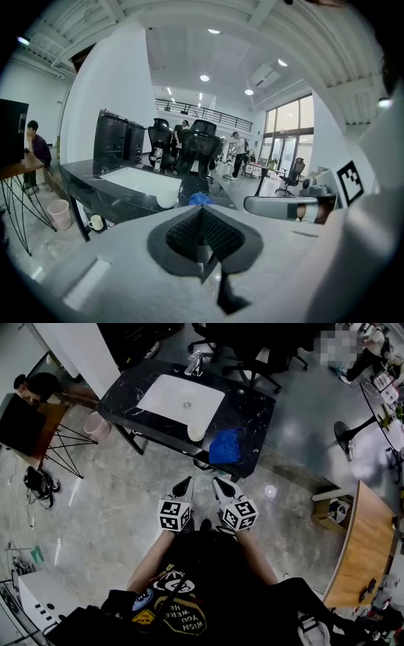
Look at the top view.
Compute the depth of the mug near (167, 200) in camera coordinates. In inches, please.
11.6
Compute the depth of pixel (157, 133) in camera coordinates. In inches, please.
54.4
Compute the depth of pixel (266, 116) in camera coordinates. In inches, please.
213.2
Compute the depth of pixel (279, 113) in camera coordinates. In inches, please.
174.4
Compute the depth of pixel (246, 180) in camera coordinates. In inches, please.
138.5
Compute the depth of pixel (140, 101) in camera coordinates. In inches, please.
90.2
